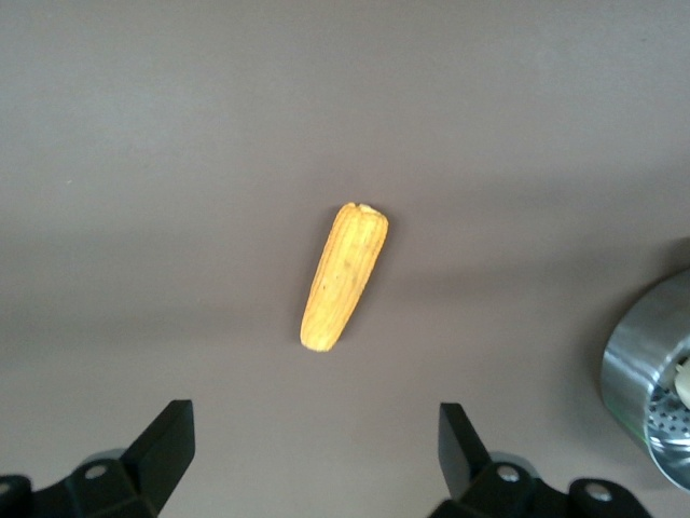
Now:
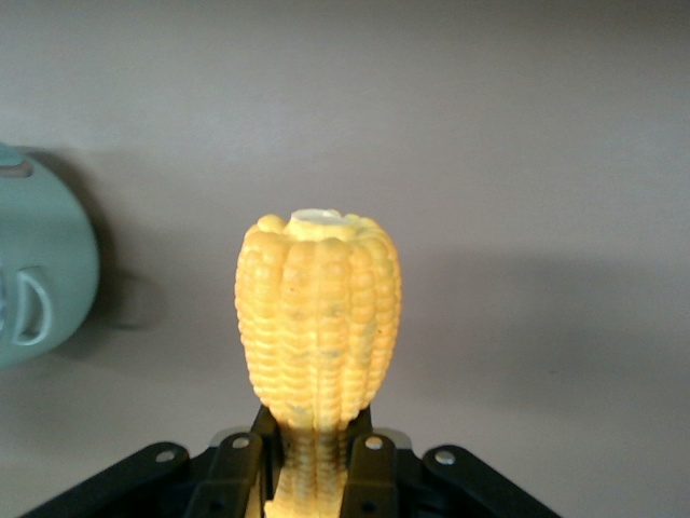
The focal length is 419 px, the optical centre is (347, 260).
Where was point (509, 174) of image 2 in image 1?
[221, 87]
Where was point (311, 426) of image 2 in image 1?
moved
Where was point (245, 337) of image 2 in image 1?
moved
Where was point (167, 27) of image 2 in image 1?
out of view
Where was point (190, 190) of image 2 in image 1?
out of view
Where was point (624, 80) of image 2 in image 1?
out of view
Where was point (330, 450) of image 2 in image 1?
moved
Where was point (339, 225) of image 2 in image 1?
moved
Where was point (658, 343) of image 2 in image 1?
[411, 233]
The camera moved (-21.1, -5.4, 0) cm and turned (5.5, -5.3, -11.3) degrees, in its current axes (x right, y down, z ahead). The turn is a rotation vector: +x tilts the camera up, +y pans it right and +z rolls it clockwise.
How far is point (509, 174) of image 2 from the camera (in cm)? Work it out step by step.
Same point in image 1: (221, 87)
Lens distortion: small
Without the rotation = (221, 87) rotated by (-5.5, 5.3, 11.3) degrees = (296, 119)
Parallax in x = 296 − 509 = -213 px
Pixels from centre = 296 − 347 = -51 px
Depth = (focal length × move right − pixels from centre × move ahead) ÷ parallax = (419 × (-21.1) − (-51) × 0) ÷ (-213) = (-8840.9 − 0) ÷ (-213) = -8840.9 ÷ (-213) = 41.5 cm
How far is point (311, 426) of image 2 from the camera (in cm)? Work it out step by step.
Same point in image 1: it moved, so can't triangulate
Depth by eye ≈ 13.0 cm
